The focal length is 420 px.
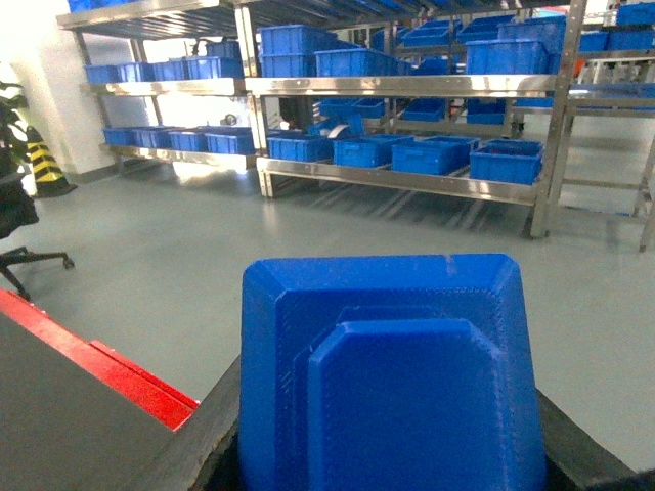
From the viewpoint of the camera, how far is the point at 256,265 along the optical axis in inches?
2.78

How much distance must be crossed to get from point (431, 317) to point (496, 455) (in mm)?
23

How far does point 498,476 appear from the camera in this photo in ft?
0.201

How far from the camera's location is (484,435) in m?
0.062

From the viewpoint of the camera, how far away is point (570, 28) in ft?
6.259

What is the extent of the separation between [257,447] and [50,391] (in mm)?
525

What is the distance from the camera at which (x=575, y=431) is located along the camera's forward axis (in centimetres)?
7.3

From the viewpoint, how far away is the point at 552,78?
1925mm

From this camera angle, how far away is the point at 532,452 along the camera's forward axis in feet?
0.207

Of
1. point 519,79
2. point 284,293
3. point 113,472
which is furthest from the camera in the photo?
point 519,79

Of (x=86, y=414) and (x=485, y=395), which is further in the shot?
(x=86, y=414)

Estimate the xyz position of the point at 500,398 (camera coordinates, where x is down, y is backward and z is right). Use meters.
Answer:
(0.022, -0.062, 0.025)

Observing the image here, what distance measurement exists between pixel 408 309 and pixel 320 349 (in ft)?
0.048

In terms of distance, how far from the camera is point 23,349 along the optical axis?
21.14 inches

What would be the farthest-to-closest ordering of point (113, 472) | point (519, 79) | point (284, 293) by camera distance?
point (519, 79)
point (113, 472)
point (284, 293)

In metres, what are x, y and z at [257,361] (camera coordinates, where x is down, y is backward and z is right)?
(0.016, -0.064, -0.012)

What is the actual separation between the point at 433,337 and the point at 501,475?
0.076ft

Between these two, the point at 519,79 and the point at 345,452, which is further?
the point at 519,79

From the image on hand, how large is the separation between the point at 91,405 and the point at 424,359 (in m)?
0.494

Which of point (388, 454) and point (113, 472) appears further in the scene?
point (113, 472)

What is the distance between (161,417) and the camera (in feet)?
1.395

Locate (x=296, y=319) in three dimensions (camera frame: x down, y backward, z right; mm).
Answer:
(10, -62, -6)

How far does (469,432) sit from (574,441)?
2.0 cm
